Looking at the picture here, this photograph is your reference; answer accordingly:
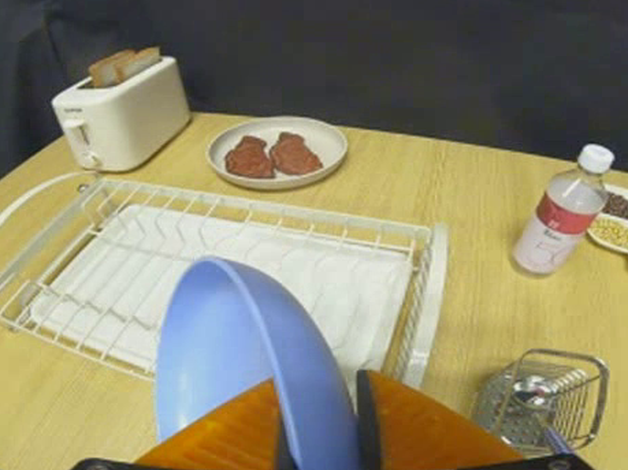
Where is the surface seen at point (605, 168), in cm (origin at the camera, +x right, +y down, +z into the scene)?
(26.4, -6.7, 34.1)

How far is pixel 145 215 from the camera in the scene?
51.6 cm

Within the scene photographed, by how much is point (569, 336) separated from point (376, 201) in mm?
293

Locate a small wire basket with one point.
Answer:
[575, 377]

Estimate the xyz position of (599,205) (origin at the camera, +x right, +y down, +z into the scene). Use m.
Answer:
(0.274, -0.031, 0.367)

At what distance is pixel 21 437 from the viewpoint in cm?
30.8

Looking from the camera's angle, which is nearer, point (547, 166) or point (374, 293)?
point (374, 293)

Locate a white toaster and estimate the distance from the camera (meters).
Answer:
(118, 111), 0.525 meters

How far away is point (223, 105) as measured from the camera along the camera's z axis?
79.6cm

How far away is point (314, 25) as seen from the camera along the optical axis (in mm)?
639

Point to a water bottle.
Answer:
[560,212]

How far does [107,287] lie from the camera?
43.9cm

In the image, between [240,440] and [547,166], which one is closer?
[240,440]

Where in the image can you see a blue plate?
(236,350)

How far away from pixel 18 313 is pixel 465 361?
469 mm

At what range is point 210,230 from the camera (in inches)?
19.59

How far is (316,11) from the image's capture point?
24.43 inches

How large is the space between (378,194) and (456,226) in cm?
10.9

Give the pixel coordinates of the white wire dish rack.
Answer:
(73, 254)

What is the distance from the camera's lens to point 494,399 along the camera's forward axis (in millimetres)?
326

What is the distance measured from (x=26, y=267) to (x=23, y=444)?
0.251m

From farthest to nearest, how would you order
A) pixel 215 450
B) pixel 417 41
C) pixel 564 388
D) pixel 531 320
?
pixel 417 41
pixel 531 320
pixel 564 388
pixel 215 450
